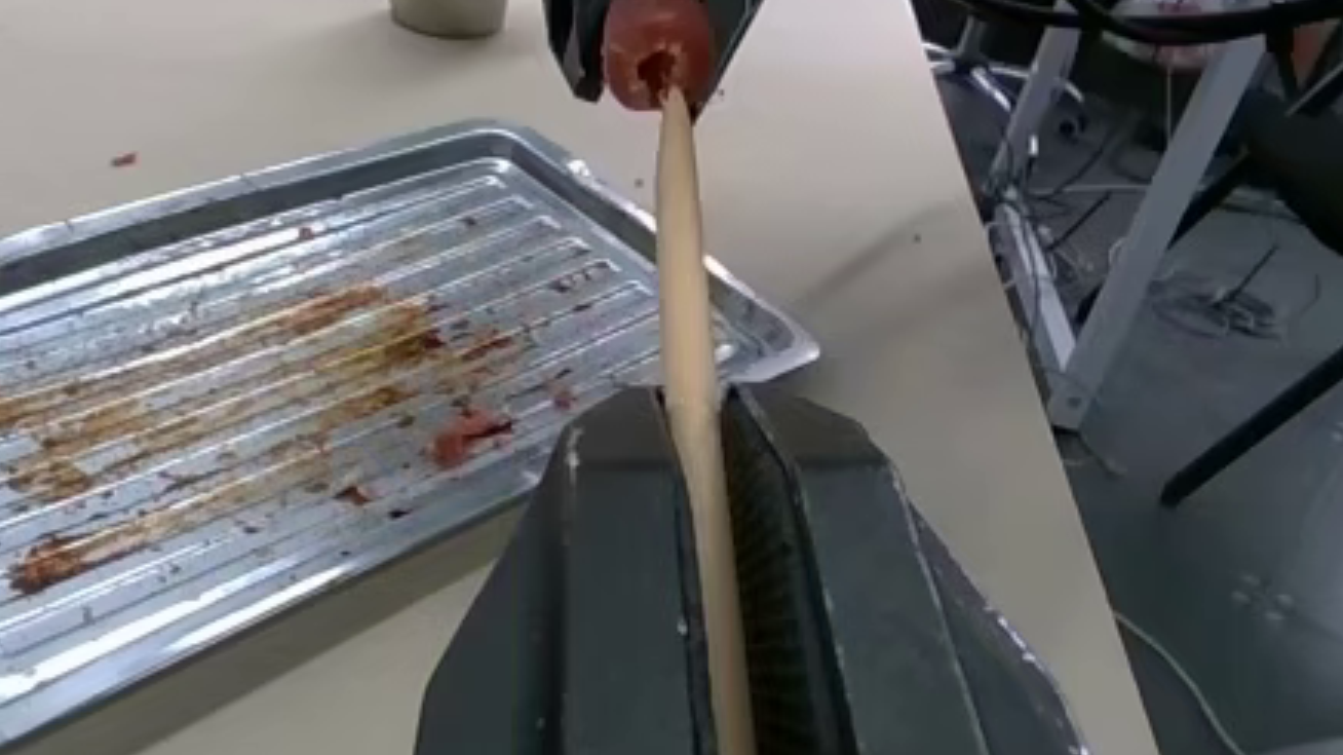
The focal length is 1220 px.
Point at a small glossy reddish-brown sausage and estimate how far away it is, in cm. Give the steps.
Position in the image: (654, 26)
Edge pixels: (605, 32), (710, 32)
Size in the image = 710 − 605 = 105 px
Actual size ≈ 1.6 cm
Distance = focal length × actual size ÷ size in the image = 1220 × 1.6 ÷ 105 = 18.6 cm
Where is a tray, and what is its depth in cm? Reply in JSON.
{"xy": [38, 463], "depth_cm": 25.1}
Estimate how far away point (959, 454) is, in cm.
31.5
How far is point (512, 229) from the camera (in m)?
0.361
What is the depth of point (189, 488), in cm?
25.2
